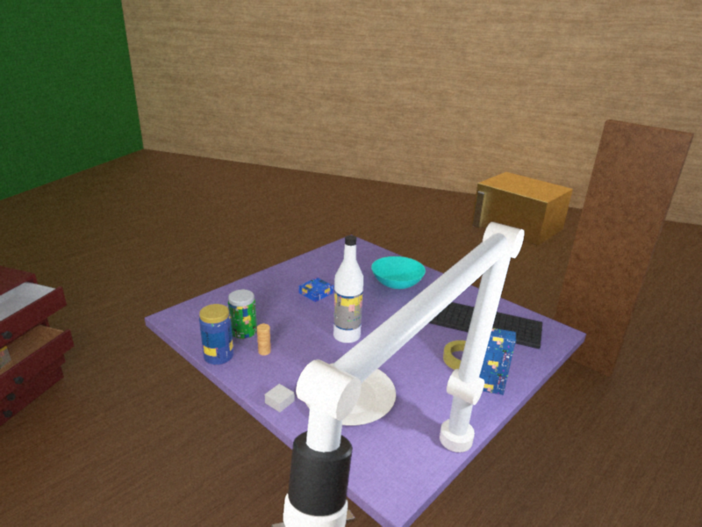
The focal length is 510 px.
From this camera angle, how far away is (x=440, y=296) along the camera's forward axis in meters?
0.764

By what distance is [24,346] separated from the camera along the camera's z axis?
1.997 meters

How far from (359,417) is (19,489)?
128.0 centimetres

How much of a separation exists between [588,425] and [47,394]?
2162mm

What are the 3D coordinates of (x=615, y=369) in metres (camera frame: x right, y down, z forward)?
(1.210, 0.484, 2.339)

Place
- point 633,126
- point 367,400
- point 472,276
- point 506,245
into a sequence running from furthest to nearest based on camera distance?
point 633,126 > point 367,400 > point 506,245 > point 472,276

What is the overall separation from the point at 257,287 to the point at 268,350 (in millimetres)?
356

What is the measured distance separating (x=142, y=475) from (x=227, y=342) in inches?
31.16

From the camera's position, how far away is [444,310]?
1.549m

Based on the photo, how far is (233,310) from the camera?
1.364m

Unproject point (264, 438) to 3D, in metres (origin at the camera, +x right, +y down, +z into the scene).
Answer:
(-0.321, 0.650, 1.898)

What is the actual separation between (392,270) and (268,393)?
0.727 meters

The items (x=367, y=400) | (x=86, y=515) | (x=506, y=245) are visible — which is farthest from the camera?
(x=86, y=515)

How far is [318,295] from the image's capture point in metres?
1.591

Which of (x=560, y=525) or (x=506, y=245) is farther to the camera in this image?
(x=560, y=525)

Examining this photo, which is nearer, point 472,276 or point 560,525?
point 472,276

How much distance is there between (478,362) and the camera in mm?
1005

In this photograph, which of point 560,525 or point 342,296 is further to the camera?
point 560,525

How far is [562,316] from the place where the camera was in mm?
2344

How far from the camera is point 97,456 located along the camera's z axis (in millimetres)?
1800

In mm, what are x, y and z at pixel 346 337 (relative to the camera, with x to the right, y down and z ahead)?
(-13, 204, 1405)

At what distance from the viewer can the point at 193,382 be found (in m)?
2.158

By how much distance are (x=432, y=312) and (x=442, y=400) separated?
1.805 feet
